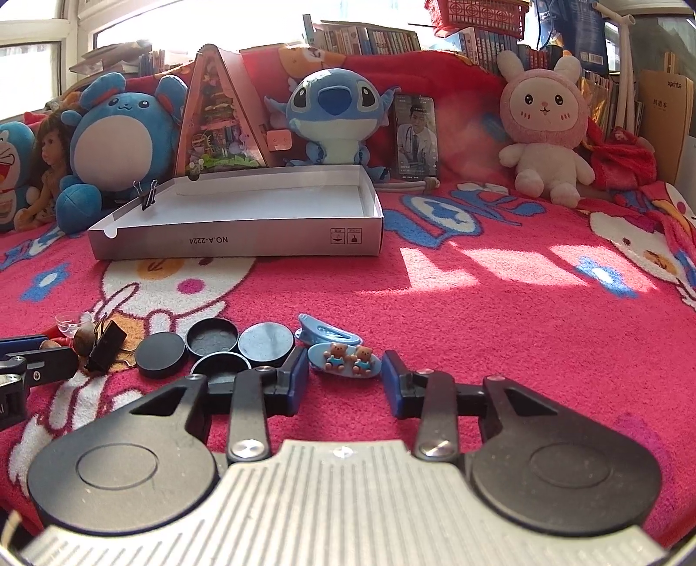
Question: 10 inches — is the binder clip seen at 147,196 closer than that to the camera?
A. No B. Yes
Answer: A.

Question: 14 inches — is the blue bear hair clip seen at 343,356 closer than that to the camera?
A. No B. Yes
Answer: B.

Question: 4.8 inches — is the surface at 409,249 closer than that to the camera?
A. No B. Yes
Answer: A.

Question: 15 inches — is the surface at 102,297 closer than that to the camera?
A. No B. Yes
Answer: B.

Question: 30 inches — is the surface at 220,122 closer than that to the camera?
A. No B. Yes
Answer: B.

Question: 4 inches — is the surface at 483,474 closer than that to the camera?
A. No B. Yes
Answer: B.

